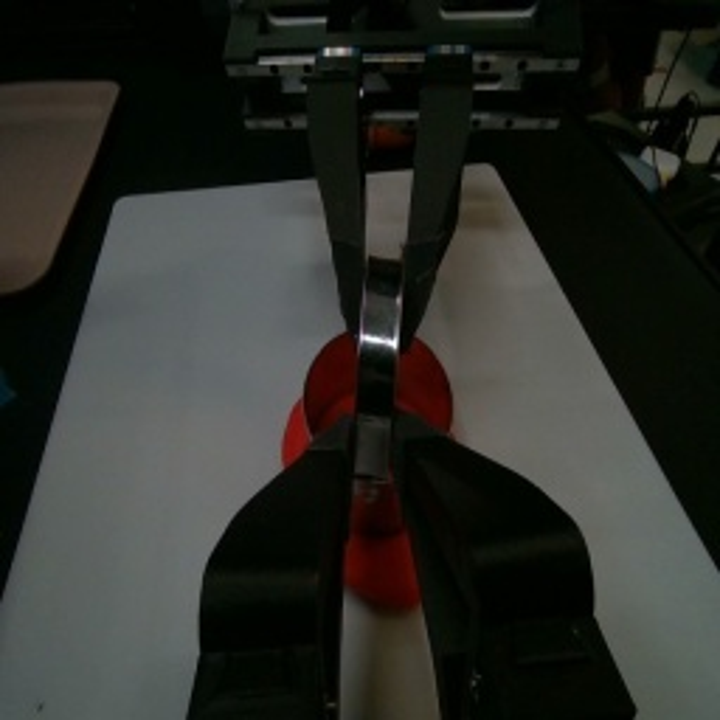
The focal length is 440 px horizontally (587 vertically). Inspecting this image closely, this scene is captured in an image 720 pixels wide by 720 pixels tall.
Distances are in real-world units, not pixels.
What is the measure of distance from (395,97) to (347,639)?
0.150 meters

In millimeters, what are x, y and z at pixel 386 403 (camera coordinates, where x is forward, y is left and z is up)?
(133, -8, -9)

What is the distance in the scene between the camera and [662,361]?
8.56 inches

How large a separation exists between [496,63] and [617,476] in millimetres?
132

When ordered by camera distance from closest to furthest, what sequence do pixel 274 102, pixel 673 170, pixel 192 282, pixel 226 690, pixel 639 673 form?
pixel 226 690
pixel 639 673
pixel 274 102
pixel 192 282
pixel 673 170

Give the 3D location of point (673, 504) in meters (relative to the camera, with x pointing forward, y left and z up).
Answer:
(0.176, -0.127, -0.043)

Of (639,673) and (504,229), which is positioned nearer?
(639,673)

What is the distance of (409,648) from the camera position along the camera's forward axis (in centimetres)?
14.5

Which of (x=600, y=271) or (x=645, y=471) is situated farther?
(x=600, y=271)

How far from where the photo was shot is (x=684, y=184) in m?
0.535

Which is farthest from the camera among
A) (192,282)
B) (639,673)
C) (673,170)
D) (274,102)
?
(673,170)

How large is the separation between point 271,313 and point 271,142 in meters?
0.133

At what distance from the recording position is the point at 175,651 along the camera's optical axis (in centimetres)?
14.4

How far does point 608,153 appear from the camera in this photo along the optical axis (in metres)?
0.323

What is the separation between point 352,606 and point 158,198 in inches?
8.74

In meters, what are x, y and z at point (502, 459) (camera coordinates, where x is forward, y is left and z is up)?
(0.184, -0.060, -0.031)

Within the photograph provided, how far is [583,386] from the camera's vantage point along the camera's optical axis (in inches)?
8.10

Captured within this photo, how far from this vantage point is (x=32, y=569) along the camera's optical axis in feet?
0.511

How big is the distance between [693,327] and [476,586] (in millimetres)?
228

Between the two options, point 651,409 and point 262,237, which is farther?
point 262,237

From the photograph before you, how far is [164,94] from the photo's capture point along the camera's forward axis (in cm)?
34.6

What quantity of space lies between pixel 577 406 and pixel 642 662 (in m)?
0.081

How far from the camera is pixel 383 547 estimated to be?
0.151m
